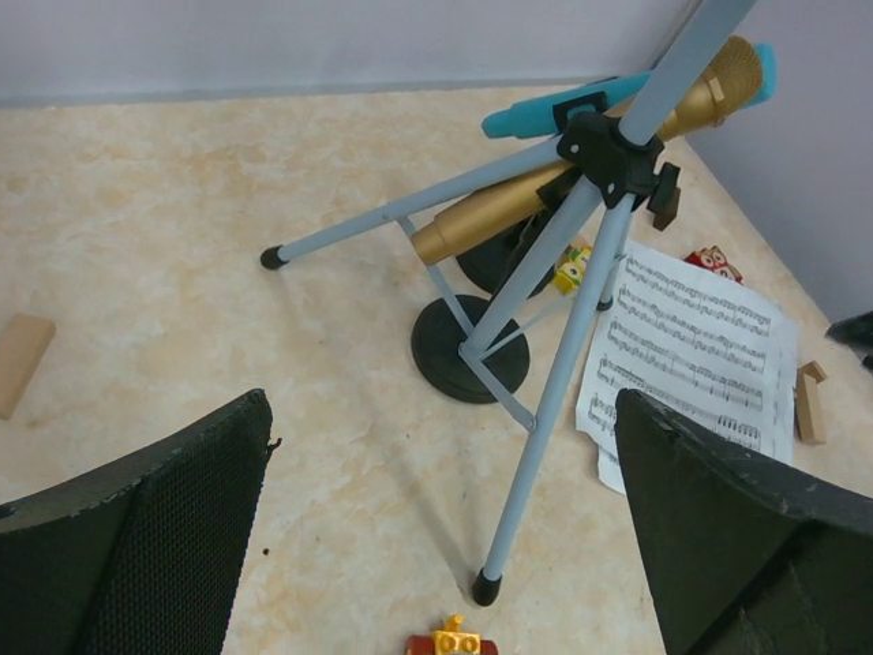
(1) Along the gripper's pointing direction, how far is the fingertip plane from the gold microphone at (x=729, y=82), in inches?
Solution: Close to 9.4 inches.
